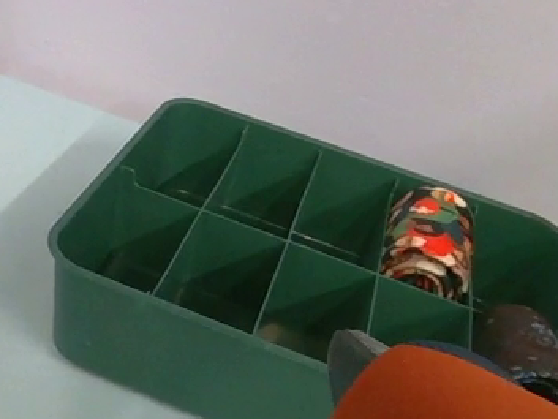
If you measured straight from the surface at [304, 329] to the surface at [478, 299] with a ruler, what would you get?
6 inches
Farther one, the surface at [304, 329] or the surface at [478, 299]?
the surface at [478, 299]
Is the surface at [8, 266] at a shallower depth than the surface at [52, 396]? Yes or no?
no
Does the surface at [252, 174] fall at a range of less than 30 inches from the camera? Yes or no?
yes
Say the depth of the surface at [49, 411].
14 inches
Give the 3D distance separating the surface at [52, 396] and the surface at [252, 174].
10 inches
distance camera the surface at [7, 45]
26 inches
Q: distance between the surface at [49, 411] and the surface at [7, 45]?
17 inches
